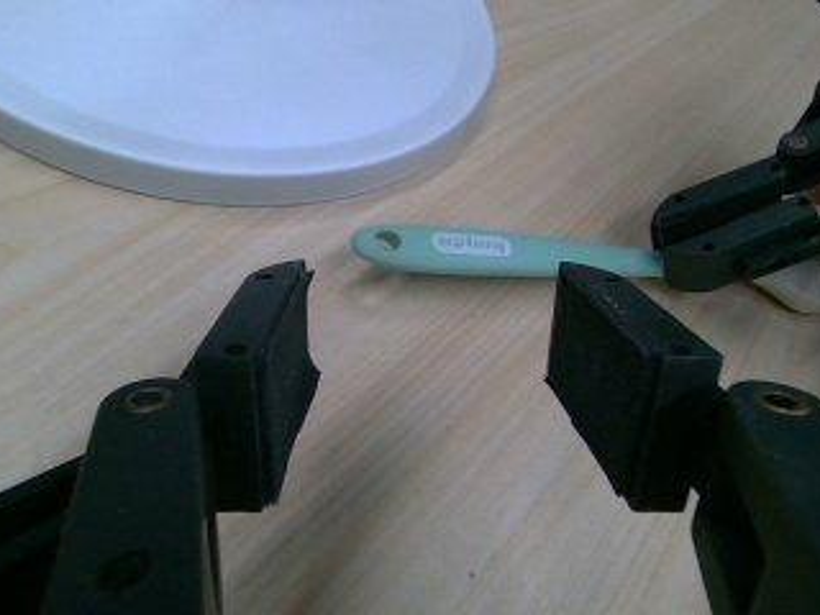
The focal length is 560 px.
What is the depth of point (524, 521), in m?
0.134
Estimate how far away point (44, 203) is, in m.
0.144
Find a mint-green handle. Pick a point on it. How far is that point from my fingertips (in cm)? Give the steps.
Where the fingertips would meet: pixel (441, 344), depth ≈ 11.4 cm
Mint-green handle: pixel (452, 249), depth ≈ 15.2 cm
Forward = object depth - fingertip depth = 15.2 - 11.4 = 3.8 cm
Right of the fingertips ≈ 0.6 cm
Down from the fingertips ≈ -2.3 cm
Distance = sqrt(forward^2 + right^2 + down^2) = sqrt(3.8^2 + 0.6^2 + (-2.3)^2) = 4.5 cm
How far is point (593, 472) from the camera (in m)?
0.146
